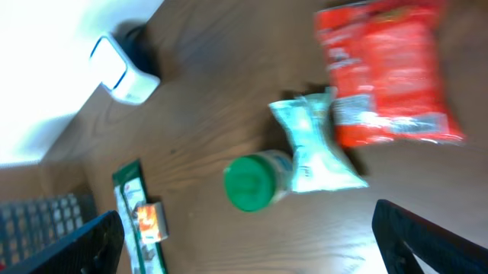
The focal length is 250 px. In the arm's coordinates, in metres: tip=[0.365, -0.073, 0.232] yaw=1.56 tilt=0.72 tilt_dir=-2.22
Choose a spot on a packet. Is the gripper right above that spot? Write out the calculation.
Packet: pixel (324, 172)
Spot straight below the gripper: (361, 161)
Gap right in the image ≈ -0.034 m
Gap up in the image ≈ -0.011 m
Image right, in the arm's axes = (cos(yaw), sin(yaw)) = (cos(1.56), sin(1.56)) = (0.011, 1.000)
Image up, in the arm's axes = (-sin(yaw), cos(yaw)) = (-1.000, 0.011)
Move = gap right × image right + gap up × image up = -0.034 × (0.011, 1.000) + (-0.011) × (-1.000, 0.011) = (0.011, -0.034) m
New position = tip + move = (0.365, -0.073) + (0.011, -0.034) = (0.376, -0.107) m
Length of the move = √(0.011² + (-0.034)²) = 0.036 m
Lined up (within 0.02 m)? 0.036 ≥ 0.02, so no
